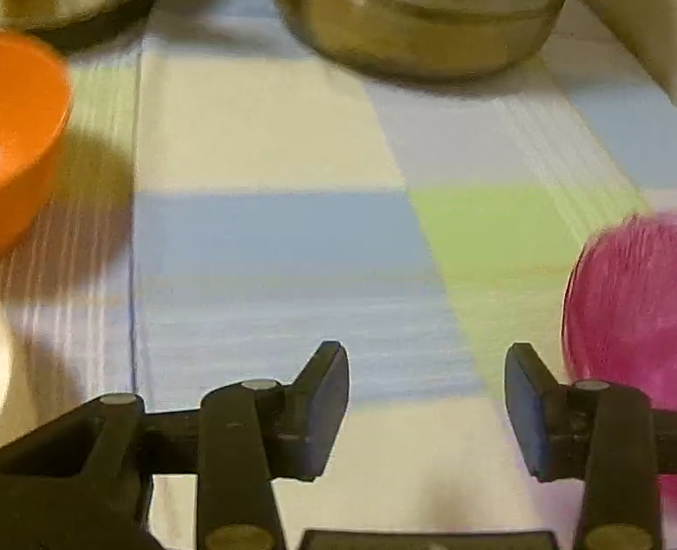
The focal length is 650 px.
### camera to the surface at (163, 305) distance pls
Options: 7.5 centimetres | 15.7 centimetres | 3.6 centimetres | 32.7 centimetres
32.7 centimetres

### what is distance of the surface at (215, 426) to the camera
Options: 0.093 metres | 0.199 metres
0.093 metres

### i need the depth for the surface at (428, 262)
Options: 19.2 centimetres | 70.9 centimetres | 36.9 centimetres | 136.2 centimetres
36.9 centimetres

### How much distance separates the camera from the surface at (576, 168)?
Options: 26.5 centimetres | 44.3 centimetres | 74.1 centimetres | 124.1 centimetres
44.3 centimetres

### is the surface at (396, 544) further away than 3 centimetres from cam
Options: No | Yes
Yes

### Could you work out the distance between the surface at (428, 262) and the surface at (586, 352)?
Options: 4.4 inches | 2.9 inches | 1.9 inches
4.4 inches

